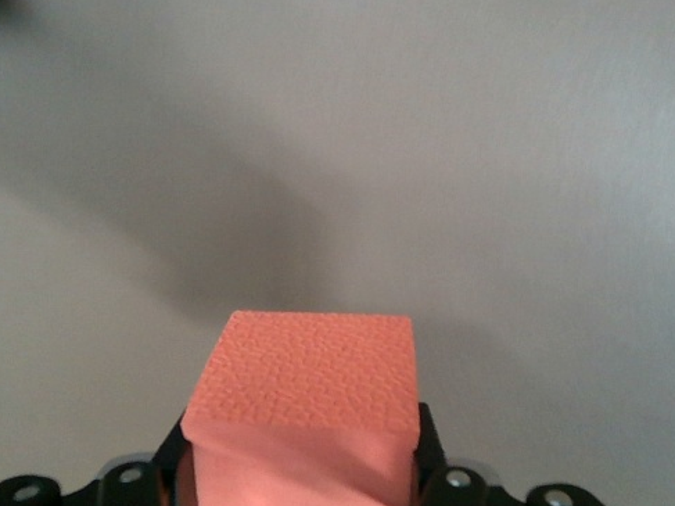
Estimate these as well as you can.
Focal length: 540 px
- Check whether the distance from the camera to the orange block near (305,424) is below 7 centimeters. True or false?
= false
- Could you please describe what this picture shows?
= A coral-coloured block with a textured top sits between the black parts of a gripper, against a plain grey surface with soft shadows.
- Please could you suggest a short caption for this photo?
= Coral block at a robot gripper
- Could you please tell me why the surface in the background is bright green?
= The background surface is actually a plain grey, not bright green.
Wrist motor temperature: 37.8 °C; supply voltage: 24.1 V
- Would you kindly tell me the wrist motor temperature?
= 37.8 °C
